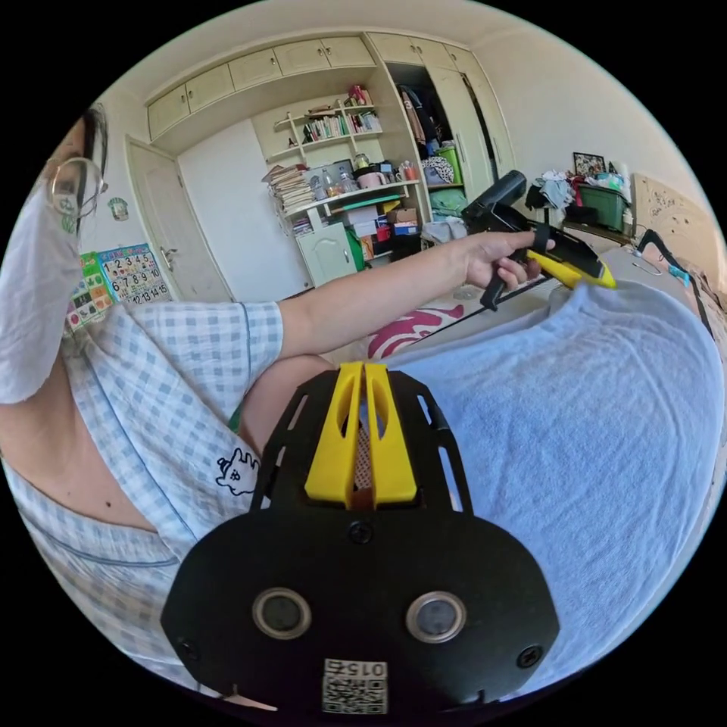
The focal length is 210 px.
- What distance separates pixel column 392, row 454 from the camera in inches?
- About 2.7 inches
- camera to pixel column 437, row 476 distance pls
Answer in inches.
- About 2.4 inches
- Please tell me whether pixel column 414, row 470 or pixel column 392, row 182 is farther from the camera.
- Pixel column 392, row 182
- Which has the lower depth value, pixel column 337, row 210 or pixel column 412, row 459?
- Pixel column 412, row 459
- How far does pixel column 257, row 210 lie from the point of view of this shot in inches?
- About 63.2 inches
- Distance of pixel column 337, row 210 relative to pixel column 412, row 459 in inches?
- About 76.2 inches
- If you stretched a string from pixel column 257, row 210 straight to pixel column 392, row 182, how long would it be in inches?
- About 51.1 inches
